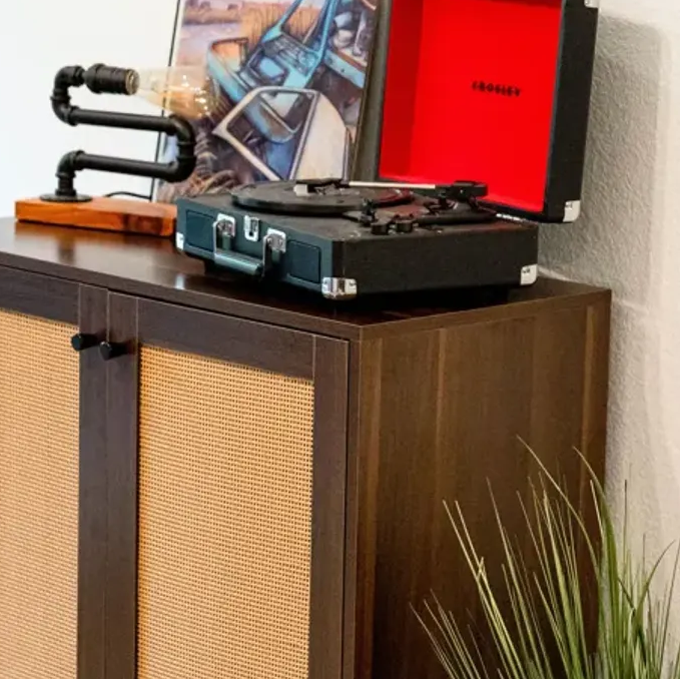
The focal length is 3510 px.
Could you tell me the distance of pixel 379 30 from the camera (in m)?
4.30

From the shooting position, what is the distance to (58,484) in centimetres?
413

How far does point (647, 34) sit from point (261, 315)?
60 centimetres

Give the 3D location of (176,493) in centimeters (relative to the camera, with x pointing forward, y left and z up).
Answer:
(389, 18, -17)

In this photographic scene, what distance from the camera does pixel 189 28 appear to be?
4607 millimetres

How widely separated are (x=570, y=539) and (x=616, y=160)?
44 centimetres

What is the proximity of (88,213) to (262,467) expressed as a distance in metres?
0.79

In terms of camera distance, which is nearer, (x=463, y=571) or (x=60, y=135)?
(x=463, y=571)

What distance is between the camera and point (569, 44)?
3839mm

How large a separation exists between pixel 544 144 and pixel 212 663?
700 mm

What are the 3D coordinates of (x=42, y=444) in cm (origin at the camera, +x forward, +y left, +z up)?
(415, 35, -12)

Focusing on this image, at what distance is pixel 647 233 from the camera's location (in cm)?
398

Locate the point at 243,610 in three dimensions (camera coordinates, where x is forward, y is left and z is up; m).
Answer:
(3.81, 0.10, -0.29)

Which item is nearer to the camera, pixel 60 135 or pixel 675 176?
pixel 675 176

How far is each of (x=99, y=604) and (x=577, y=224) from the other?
2.33ft

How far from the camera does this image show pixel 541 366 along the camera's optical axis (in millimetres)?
3848

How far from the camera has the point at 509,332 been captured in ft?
12.3

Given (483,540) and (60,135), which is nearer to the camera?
(483,540)

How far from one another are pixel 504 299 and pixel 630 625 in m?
0.43

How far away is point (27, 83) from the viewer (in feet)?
16.9

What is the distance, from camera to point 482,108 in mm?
4128
